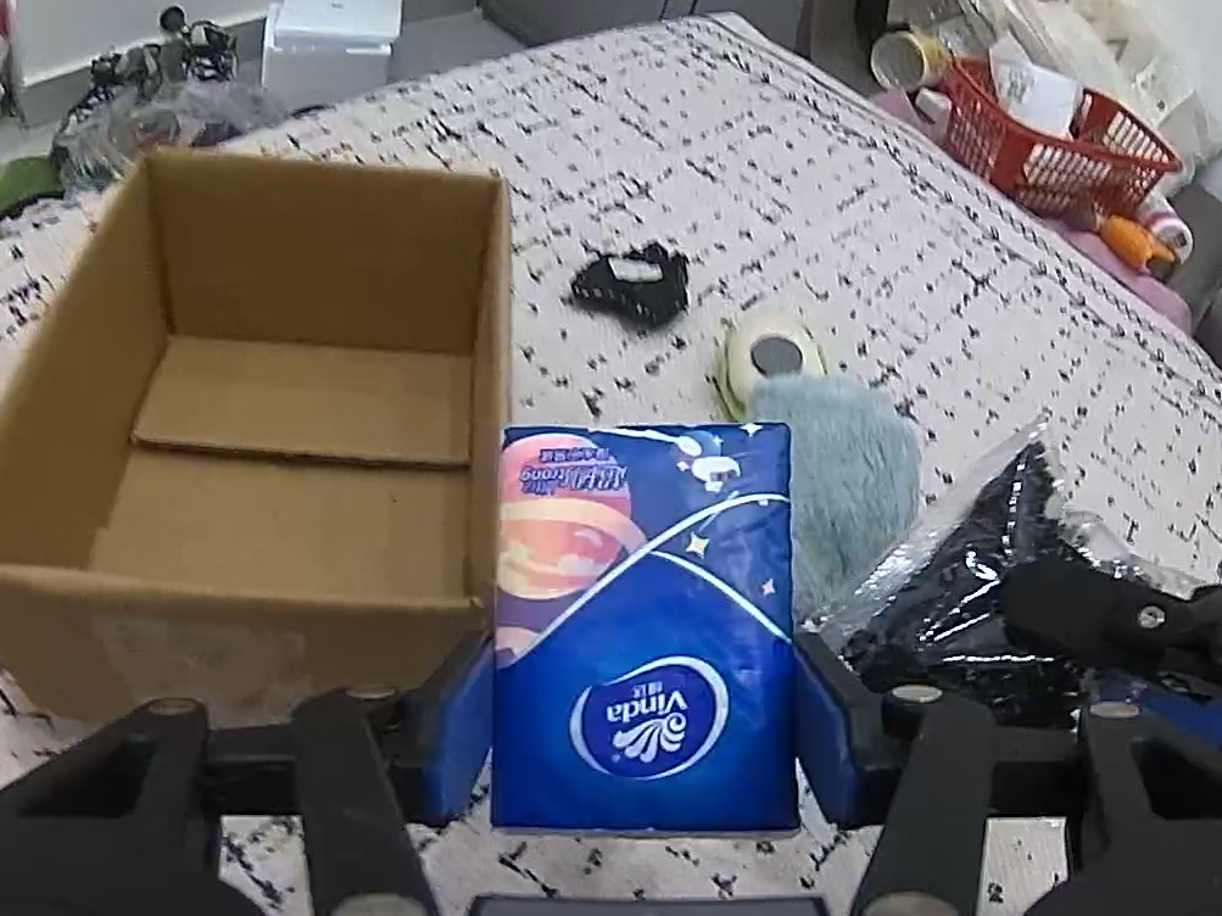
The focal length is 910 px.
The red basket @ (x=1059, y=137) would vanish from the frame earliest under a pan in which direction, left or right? left
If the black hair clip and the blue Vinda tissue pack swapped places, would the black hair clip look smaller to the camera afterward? no
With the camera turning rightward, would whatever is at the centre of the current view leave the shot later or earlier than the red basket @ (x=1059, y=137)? earlier
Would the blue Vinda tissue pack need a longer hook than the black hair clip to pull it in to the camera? no
